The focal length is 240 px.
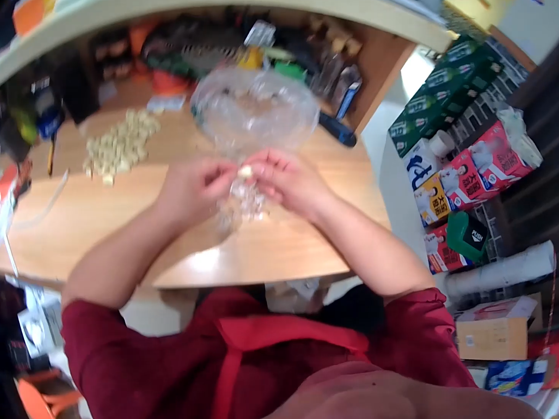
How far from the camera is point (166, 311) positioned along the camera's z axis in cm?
86.9

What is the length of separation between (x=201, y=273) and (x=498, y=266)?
135.9cm

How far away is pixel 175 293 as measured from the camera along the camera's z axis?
901mm

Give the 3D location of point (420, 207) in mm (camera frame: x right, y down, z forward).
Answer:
(911, -11, 1324)

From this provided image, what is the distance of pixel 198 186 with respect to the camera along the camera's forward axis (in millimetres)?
253

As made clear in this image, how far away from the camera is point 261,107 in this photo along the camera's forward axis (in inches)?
17.33

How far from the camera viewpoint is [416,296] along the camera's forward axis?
274 millimetres

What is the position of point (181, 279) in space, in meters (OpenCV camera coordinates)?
(-0.142, 0.099, 0.304)

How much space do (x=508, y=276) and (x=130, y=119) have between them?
1.608 metres

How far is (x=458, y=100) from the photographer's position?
3.282 feet

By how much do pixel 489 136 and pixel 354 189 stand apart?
102.4 centimetres

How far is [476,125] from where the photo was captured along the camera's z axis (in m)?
0.989

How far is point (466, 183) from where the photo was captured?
948 mm

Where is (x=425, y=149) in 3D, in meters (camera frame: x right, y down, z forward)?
(0.930, -0.389, 1.257)

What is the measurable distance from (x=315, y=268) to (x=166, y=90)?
0.463m

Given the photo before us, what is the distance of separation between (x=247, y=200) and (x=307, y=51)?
0.333 meters

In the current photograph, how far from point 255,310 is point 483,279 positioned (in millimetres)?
1221

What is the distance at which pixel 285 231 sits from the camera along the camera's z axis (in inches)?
13.97
